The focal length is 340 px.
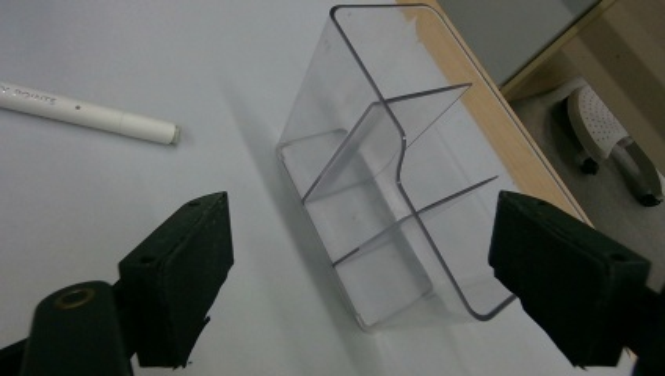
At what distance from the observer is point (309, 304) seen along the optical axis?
0.598 feet

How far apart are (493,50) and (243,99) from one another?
131.5cm

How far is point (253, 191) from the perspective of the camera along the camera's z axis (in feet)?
0.650

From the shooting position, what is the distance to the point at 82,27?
8.00 inches

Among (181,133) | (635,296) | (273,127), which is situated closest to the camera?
(635,296)

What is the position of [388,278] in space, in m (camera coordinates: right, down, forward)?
(0.026, 0.042, 0.157)

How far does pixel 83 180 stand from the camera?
168 mm

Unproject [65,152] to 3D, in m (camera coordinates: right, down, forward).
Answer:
(-0.134, -0.018, 0.170)

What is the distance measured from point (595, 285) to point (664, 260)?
5.994ft

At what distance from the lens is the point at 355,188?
0.533ft

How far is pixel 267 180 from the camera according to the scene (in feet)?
0.671

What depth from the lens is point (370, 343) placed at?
0.185 m

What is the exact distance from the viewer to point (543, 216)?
8.0 centimetres

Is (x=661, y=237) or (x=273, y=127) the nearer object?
(x=273, y=127)

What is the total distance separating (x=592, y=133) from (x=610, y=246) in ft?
5.502

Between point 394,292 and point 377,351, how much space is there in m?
0.050

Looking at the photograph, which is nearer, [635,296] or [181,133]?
[635,296]
